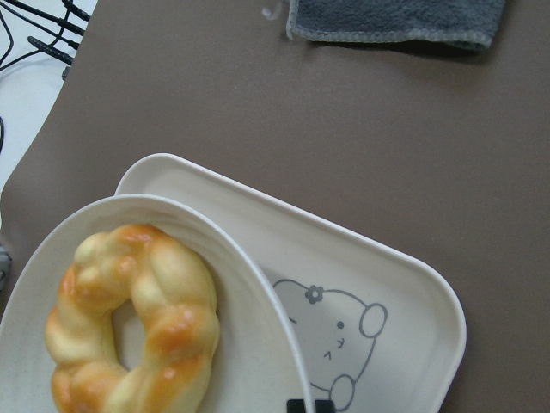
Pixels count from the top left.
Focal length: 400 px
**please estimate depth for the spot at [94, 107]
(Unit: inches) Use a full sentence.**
The spot at [94, 107] appears at a camera distance of 11.9 in.

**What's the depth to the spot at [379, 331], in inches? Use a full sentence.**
The camera is separated from the spot at [379, 331] by 8.1 in.

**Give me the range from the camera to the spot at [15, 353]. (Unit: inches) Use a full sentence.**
The spot at [15, 353] sits 8.7 in from the camera.

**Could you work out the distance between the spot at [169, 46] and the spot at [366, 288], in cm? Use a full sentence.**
The spot at [366, 288] lies at a distance from the spot at [169, 46] of about 21.1 cm.

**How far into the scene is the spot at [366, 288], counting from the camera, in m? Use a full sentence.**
The spot at [366, 288] has a depth from the camera of 0.210 m.

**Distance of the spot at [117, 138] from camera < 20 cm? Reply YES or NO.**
NO

